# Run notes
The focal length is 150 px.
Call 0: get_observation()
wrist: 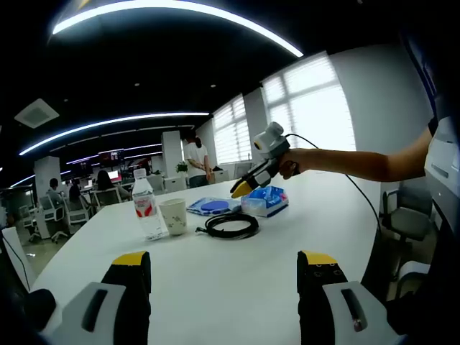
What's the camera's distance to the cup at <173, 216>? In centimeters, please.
It's roughly 34.8 centimetres from the lens.
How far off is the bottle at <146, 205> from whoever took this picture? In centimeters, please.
The bottle at <146, 205> sits about 32.2 centimetres away.
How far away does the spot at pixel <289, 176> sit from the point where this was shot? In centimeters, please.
Estimated at 35.8 centimetres.
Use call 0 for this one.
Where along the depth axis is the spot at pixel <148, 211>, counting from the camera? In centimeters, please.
Depth: 32.5 centimetres.
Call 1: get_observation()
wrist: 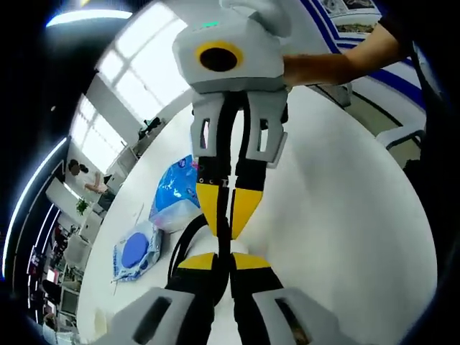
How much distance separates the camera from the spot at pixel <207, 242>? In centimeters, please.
I'd estimate 20.6 centimetres.
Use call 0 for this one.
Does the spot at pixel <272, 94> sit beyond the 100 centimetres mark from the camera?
Yes
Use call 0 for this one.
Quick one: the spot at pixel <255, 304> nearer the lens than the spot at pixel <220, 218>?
Yes
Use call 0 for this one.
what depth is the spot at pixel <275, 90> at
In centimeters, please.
The depth is 270.9 centimetres.
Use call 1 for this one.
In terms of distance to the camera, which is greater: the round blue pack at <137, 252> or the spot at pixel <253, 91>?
Farther: the round blue pack at <137, 252>
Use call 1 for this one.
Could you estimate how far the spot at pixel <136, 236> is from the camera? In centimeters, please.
The spot at pixel <136, 236> sits about 29.0 centimetres away.
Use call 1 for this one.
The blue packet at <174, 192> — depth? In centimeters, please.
The blue packet at <174, 192> sits about 22.4 centimetres away.
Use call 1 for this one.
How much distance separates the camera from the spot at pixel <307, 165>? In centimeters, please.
19.5 centimetres or so.
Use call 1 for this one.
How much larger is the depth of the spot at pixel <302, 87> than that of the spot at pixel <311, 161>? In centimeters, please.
Around 17.0 centimetres, I think.
